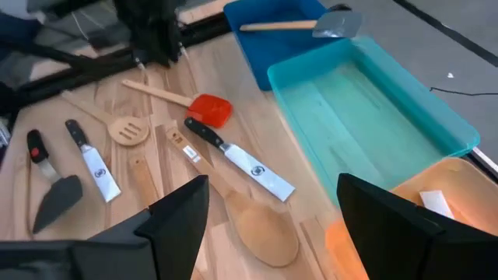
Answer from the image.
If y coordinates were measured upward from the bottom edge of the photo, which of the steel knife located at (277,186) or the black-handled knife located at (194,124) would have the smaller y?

the steel knife

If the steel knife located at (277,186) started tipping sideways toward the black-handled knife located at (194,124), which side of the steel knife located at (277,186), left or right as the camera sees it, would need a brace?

left

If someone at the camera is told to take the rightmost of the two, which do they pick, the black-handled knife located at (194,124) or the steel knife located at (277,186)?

the steel knife

